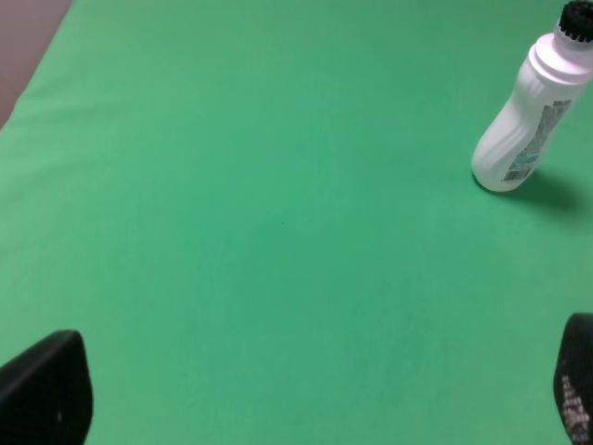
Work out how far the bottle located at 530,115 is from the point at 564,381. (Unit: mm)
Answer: 292 millimeters
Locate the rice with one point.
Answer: rice not visible
